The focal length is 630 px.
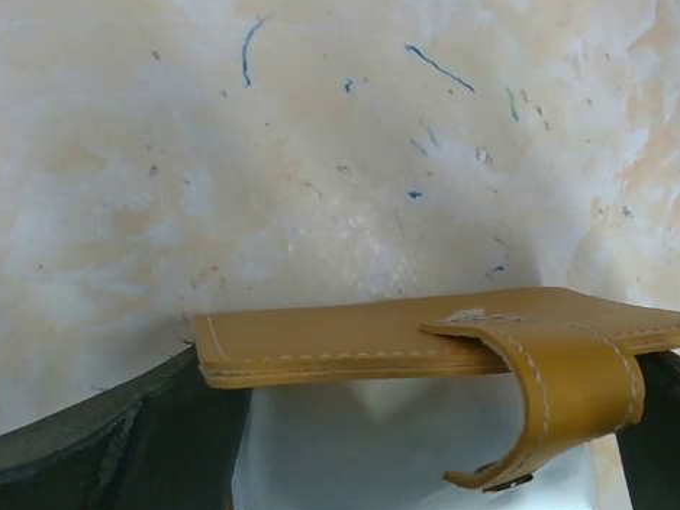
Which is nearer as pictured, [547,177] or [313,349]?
[313,349]

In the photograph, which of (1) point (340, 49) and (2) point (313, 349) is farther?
(1) point (340, 49)

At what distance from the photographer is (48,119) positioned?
15.7 centimetres

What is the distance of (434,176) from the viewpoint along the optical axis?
0.597ft

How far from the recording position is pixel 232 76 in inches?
6.63

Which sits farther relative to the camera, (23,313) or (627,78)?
(627,78)

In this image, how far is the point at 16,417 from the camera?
0.152 m

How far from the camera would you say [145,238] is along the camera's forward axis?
0.529 feet

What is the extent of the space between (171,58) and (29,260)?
5.9 cm

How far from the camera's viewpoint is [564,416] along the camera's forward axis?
0.085 metres

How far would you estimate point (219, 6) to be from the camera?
0.169m

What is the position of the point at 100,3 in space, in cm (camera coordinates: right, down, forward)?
(-5.7, -6.1, 16.1)

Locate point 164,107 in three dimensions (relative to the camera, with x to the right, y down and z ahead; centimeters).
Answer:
(-4.3, -3.7, 16.4)

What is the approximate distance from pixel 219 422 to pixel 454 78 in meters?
0.118

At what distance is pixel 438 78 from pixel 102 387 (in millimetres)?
123

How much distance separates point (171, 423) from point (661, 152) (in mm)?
181

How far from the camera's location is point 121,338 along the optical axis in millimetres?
159

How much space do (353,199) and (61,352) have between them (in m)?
0.081

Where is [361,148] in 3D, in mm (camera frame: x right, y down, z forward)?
(7, -30, 177)

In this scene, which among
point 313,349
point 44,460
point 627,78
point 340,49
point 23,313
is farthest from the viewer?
point 627,78

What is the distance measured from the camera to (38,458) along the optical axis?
7.9cm

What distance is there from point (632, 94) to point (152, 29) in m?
0.151

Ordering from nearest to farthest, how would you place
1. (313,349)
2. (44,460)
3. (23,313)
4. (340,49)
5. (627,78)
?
(44,460), (313,349), (23,313), (340,49), (627,78)
